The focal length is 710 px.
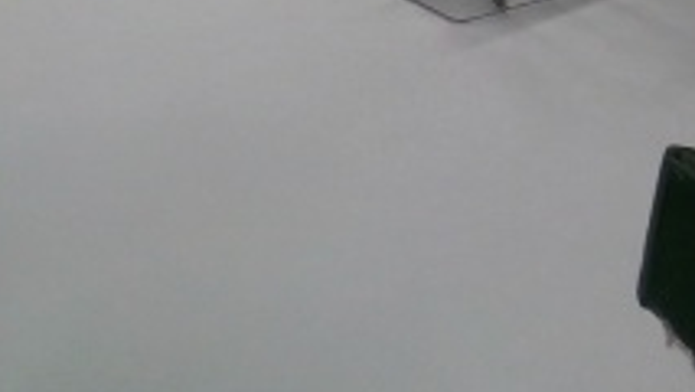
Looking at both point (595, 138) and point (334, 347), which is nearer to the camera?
point (334, 347)

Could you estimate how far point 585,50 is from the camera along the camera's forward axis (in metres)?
0.42

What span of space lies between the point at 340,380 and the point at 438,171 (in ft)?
0.39

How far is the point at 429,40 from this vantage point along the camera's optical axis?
1.344 feet

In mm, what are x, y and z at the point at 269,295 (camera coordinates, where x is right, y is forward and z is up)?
(-27, 242, -33)

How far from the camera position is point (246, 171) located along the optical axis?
0.970 feet

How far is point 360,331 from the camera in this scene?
0.770 feet

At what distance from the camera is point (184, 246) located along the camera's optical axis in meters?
0.26

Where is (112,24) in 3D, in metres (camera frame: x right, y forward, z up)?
(-0.137, 0.392, 0.100)

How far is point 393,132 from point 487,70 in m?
0.09

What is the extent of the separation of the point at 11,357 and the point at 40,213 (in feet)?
0.22

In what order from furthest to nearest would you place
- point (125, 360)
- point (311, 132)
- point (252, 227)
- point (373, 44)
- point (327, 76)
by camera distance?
point (373, 44) → point (327, 76) → point (311, 132) → point (252, 227) → point (125, 360)

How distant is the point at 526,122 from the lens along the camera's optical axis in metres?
0.35

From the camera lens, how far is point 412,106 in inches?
13.81

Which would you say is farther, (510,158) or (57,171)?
(510,158)

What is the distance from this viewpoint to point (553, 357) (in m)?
0.24

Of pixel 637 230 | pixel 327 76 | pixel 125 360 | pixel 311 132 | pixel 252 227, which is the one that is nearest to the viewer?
pixel 125 360

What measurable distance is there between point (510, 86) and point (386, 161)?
0.10 meters

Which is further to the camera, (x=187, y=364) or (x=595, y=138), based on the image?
(x=595, y=138)

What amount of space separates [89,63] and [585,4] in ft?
1.03

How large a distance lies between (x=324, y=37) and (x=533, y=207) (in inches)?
6.48

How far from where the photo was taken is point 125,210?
267 mm

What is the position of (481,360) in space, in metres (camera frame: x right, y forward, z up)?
(0.040, 0.232, -0.050)
